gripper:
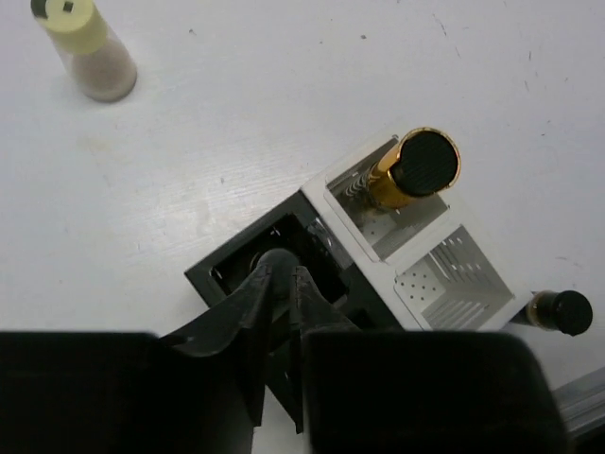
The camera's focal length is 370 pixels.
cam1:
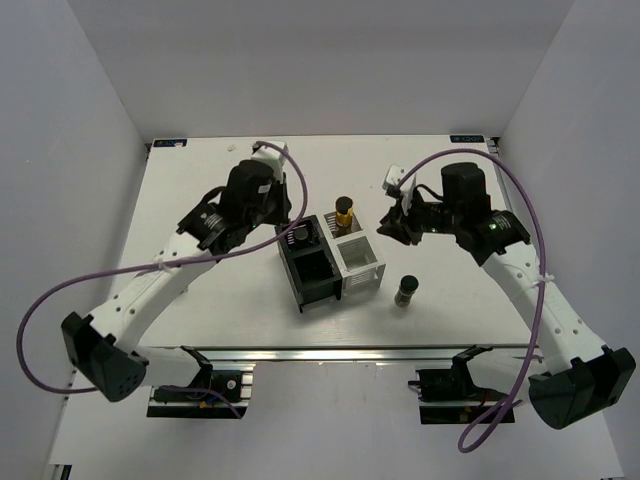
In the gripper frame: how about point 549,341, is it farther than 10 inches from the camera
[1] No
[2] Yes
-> 2
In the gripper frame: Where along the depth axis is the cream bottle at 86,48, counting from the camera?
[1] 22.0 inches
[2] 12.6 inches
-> 2
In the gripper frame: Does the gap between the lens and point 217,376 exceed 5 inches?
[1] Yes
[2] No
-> 2
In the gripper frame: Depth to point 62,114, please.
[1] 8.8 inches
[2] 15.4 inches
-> 2
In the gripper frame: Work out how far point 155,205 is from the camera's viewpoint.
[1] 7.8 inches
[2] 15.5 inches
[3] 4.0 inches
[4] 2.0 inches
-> 2
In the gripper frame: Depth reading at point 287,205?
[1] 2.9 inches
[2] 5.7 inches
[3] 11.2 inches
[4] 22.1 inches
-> 3
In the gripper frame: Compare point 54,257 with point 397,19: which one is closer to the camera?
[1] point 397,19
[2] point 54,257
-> 2
